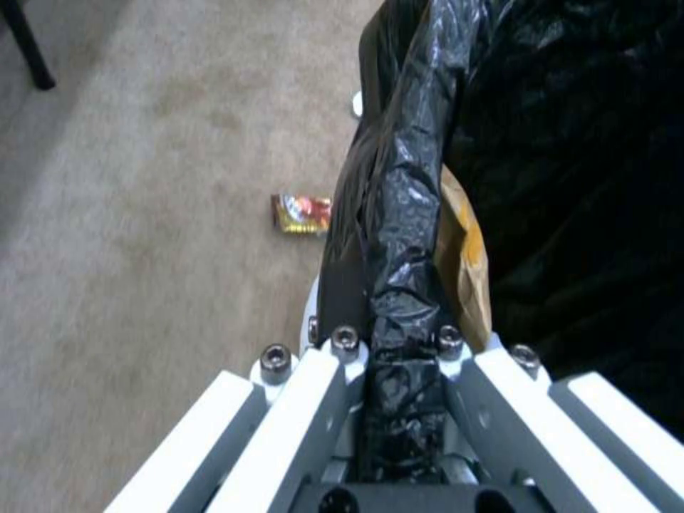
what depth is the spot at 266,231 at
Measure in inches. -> Approximately 23.6 in.
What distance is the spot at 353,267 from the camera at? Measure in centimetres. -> Depth: 11.9 cm.
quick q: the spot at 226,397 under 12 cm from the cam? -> Yes.
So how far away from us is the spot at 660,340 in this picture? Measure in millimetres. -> Close to 198 mm.
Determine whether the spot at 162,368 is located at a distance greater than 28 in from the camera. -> No.
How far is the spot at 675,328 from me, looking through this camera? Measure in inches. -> 7.6 in or so.
